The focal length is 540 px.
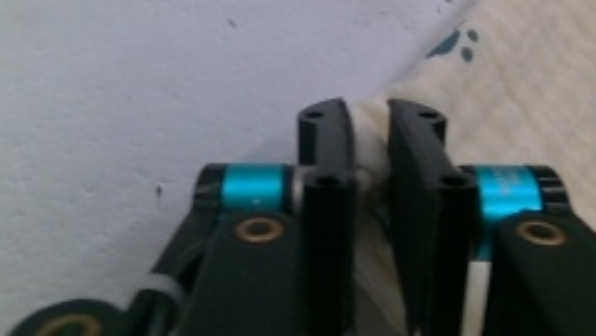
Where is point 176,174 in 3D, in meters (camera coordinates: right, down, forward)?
(-0.025, 0.001, 0.114)

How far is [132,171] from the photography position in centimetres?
11.2

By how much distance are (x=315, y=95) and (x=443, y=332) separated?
6.6cm

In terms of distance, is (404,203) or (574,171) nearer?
(404,203)

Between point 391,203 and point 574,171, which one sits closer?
point 391,203

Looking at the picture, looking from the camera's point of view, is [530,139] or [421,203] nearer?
[421,203]

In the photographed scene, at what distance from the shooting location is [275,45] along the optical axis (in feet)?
0.43

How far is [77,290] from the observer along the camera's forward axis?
0.331ft

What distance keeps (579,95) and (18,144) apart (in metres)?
0.13

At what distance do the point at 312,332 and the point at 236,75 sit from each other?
67 millimetres

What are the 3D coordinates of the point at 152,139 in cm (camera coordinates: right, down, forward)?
(-3.1, -0.6, 11.6)

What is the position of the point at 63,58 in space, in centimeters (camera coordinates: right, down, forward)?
(-5.3, -2.5, 12.0)

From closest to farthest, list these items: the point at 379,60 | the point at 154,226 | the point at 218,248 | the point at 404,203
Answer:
the point at 218,248
the point at 404,203
the point at 154,226
the point at 379,60

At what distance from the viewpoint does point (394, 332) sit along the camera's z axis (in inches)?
4.05

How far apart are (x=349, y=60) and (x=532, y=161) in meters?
0.05

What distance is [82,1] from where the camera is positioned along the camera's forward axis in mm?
128

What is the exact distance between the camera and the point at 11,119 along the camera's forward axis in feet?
0.37

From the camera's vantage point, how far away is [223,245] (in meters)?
0.07

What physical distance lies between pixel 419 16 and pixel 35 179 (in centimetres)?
10.3

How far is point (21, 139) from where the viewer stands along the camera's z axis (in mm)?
111

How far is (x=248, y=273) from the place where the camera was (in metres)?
0.06

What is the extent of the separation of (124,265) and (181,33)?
5.7 cm

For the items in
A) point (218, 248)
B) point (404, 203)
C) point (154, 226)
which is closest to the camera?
point (218, 248)
